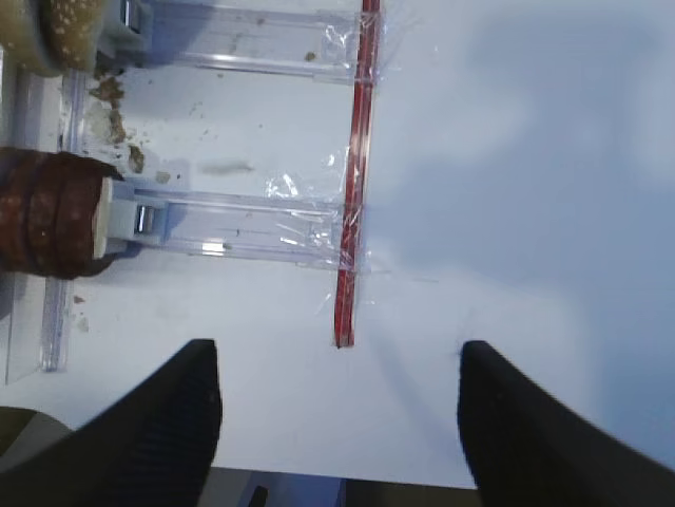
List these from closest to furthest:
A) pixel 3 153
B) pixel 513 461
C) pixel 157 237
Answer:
pixel 513 461
pixel 3 153
pixel 157 237

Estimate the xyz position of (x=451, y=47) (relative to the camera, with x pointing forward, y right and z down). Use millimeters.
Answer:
(296, 64, -109)

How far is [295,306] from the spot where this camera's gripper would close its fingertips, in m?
0.180

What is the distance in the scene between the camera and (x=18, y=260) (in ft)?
0.800

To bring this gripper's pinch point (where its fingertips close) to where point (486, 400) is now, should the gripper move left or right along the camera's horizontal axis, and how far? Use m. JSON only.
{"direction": "right", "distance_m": 0.029}

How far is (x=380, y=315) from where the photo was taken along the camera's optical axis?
297 mm

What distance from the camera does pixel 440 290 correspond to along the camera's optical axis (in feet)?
0.973

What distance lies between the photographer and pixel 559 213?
0.968 feet

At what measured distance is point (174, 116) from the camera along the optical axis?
0.978ft

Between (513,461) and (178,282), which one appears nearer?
(513,461)

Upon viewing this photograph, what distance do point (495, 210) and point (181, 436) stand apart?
9.37 inches

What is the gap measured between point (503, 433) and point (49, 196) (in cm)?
22.6

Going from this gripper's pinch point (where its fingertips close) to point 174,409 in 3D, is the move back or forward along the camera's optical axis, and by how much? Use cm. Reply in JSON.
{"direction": "back", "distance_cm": 2.7}

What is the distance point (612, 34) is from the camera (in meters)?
0.294

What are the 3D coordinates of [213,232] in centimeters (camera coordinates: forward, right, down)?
(29.8, -7.3, -0.3)

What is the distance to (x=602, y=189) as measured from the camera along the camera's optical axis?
0.295m

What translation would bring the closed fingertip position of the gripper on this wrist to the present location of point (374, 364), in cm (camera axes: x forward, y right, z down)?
(17.8, 2.0, 4.0)

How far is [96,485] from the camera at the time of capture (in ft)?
0.215

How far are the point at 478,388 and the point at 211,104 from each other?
0.798ft

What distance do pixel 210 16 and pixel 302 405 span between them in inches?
9.02

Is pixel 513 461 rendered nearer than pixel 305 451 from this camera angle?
Yes

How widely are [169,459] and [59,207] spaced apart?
188 millimetres

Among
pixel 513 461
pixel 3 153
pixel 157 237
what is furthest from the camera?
pixel 157 237

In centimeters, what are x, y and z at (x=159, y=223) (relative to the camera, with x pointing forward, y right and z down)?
(28.8, -10.1, -0.8)

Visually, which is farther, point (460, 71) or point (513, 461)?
point (460, 71)

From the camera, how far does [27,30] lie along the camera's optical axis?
21.5cm

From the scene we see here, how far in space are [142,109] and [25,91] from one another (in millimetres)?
65
